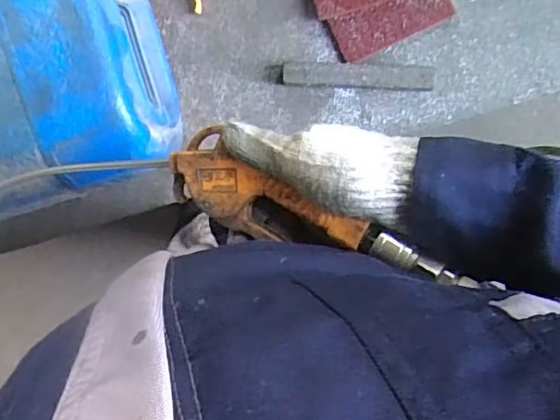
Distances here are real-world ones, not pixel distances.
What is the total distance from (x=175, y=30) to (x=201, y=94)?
0.090 meters

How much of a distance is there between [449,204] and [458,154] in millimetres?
26

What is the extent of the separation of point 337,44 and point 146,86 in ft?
0.882

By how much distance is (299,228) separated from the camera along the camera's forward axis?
374 mm

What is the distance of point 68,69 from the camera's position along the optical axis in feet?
1.833

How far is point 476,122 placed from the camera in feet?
4.240

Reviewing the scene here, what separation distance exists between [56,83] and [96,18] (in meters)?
0.073

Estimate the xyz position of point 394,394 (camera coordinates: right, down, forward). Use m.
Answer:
(0.030, 0.048, 0.155)

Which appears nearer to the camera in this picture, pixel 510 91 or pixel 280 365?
pixel 280 365

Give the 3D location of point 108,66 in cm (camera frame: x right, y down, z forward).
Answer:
(-16.3, -13.6, 56.3)

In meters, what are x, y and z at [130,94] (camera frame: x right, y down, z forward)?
(-0.149, -0.115, 0.592)

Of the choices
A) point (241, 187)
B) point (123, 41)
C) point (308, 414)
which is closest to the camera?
point (308, 414)

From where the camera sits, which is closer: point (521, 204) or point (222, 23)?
point (521, 204)

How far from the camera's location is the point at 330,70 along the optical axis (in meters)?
0.762

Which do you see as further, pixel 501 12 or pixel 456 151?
pixel 501 12

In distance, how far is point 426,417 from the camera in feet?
0.485

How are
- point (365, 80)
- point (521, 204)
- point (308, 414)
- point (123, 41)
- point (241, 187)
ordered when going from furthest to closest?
point (365, 80) → point (123, 41) → point (241, 187) → point (521, 204) → point (308, 414)

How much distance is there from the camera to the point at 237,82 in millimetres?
797

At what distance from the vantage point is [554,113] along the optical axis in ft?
4.140

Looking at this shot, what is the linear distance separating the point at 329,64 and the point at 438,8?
16.0 centimetres

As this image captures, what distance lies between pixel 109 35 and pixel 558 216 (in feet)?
1.480

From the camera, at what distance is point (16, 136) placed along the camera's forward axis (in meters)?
0.575

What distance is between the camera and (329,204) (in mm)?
321
